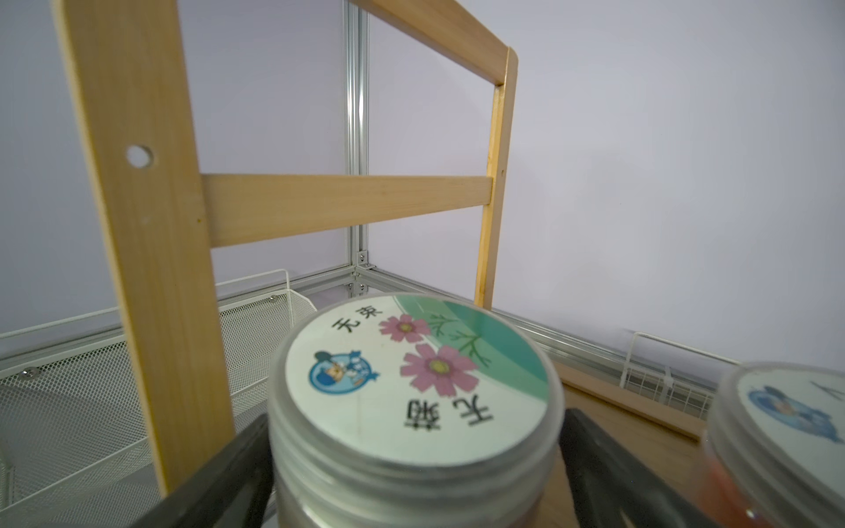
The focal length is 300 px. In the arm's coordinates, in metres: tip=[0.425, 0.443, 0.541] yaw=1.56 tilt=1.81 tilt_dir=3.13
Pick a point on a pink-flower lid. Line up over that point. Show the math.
Pink-flower lid: pixel (414, 380)
Where the gripper would land: (419, 426)
Error right in the picture ≈ -0.002 m
Error up in the picture ≈ -0.017 m, ignoring height (the point only appears above the landing spot because of the viewpoint)
Picture right, in the arm's axes = (cos(yaw), sin(yaw)) = (cos(1.56), sin(1.56)) = (0.011, 1.000)
Picture up, in the arm's axes = (-sin(yaw), cos(yaw)) = (-1.000, 0.011)
Move = error right × picture right + error up × picture up = -0.002 × (0.011, 1.000) + (-0.017) × (-1.000, 0.011) = (0.017, -0.002) m
New position = tip + move = (0.425, 0.443) + (0.017, -0.002) = (0.442, 0.441) m
Length of the move = √(0.017² + (-0.002)²) = 0.017 m
Already lined up (within 0.02 m)? 0.017 < 0.02, so yes
